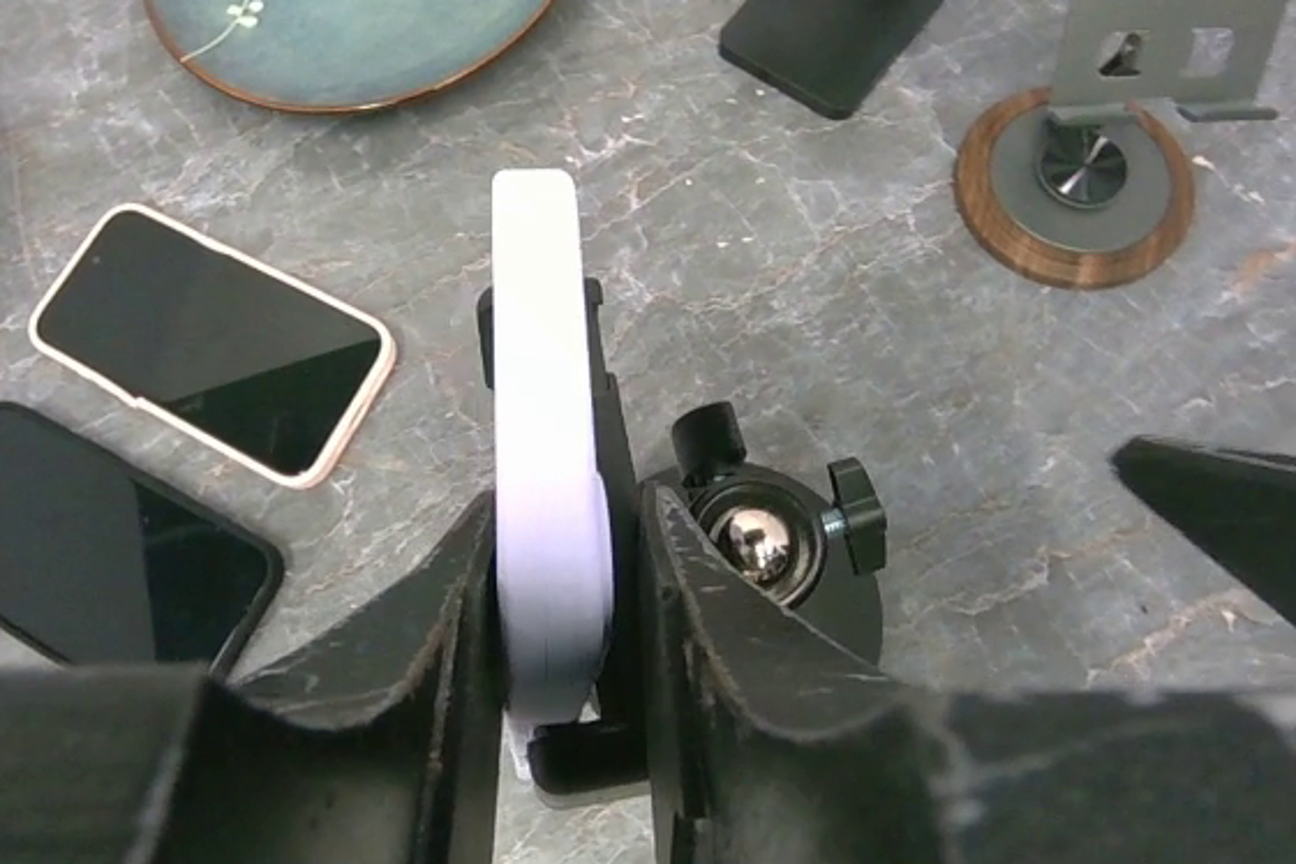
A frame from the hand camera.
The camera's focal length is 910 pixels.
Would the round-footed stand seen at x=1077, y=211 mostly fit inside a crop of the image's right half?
Yes
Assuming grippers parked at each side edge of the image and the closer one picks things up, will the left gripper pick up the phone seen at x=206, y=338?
Yes
